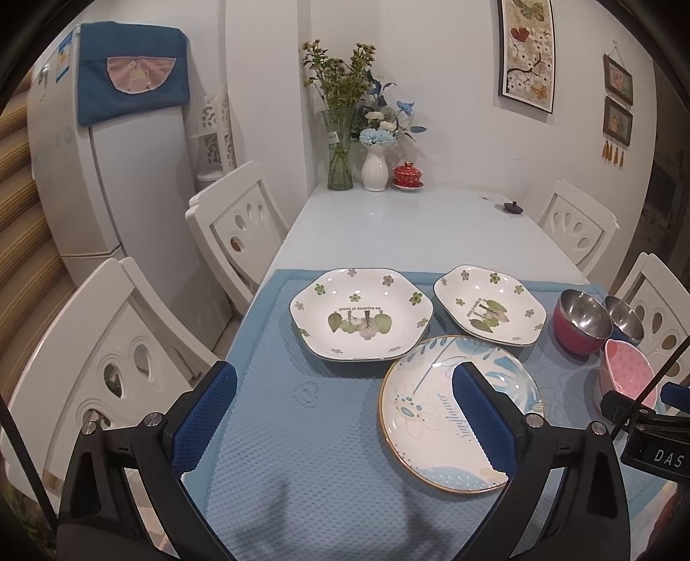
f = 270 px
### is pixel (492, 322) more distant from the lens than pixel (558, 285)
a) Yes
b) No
b

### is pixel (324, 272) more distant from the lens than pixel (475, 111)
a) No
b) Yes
a

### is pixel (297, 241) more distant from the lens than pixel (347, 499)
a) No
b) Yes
b

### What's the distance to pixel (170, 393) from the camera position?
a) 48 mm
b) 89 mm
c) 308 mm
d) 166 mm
c

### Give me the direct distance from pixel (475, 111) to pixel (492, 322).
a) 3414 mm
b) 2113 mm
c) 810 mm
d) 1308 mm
c

